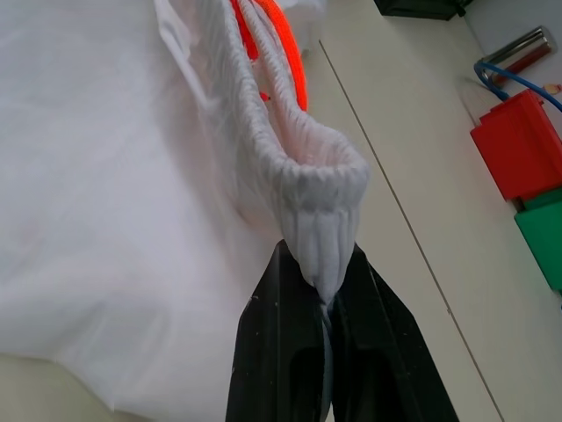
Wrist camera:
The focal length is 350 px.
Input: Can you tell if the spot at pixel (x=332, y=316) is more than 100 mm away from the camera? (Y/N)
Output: N
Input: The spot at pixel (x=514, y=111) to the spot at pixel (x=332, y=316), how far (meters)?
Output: approx. 0.447 m
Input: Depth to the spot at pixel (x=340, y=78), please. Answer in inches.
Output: approx. 12.2 in
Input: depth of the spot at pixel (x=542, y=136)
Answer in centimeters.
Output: approx. 38.5 cm
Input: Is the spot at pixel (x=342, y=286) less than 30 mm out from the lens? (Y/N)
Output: N
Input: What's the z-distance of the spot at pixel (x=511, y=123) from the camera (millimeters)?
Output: approx. 404 mm
